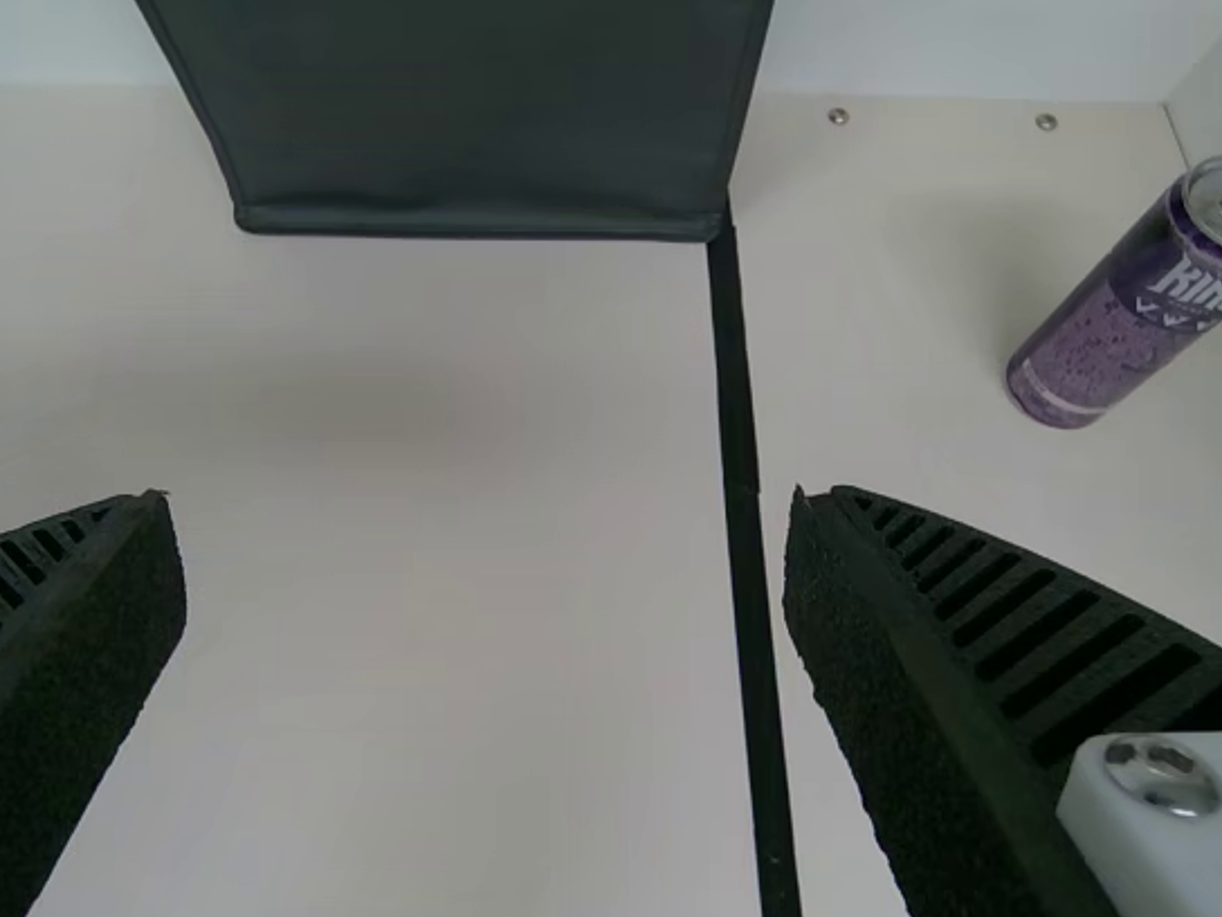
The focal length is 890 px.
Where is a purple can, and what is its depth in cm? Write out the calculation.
Location: (1187, 266)
Endpoints: (1110, 254), (1194, 339)
Size in the image = √((1194 - 1110)² + (339 - 254)²) = 120 px
Actual size ≈ 5.3 cm
Distance = focal length · actual size / size in the image = 890 · 5.3 / 120 = 39.3 cm
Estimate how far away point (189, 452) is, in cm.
47.7
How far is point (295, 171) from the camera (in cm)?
50.3
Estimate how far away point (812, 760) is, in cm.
41.4
